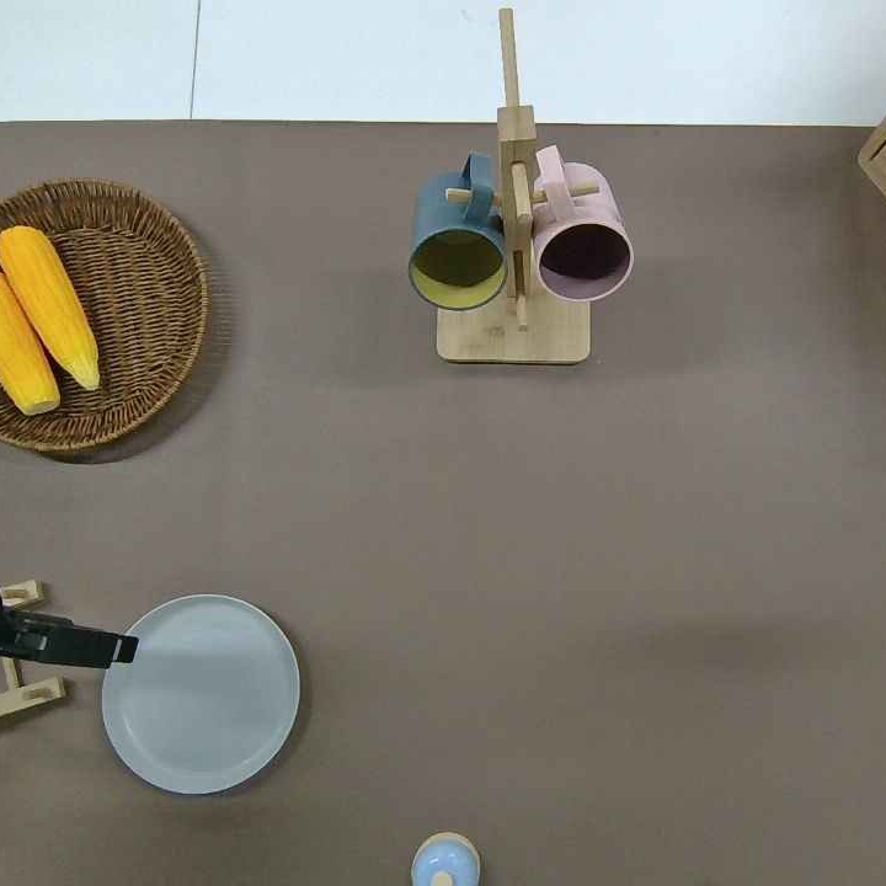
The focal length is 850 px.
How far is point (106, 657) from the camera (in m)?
0.652
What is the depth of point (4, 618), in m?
0.611
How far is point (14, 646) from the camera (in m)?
0.618
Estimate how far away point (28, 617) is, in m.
0.644
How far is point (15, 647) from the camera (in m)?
0.618
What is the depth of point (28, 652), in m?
0.630
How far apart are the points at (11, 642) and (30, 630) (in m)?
0.014
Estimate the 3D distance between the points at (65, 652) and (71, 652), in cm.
0.5
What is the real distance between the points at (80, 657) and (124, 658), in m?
0.060
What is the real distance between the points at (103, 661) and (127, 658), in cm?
4.5
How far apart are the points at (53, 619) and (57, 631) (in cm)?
4.3
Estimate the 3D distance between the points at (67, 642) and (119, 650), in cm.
6.6
